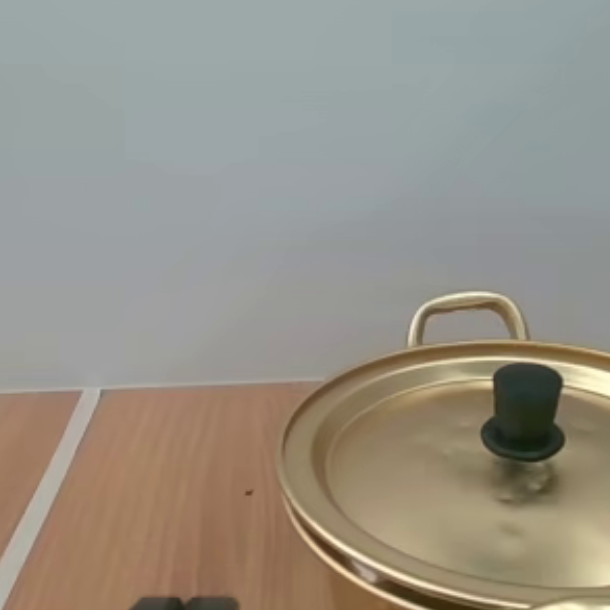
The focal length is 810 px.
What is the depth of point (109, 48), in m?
0.403
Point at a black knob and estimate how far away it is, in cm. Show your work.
Location: (523, 431)
Edges: (523, 363), (523, 461)
Size in the image = 461 − 363 = 98 px
True size ≈ 3.3 cm
Depth = focal length × true size ÷ size in the image = 810 × 3.3 ÷ 98 = 27.3 cm
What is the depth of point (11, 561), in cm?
36.4
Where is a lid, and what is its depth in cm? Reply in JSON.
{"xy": [515, 473], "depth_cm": 26.4}
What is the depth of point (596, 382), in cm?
32.8
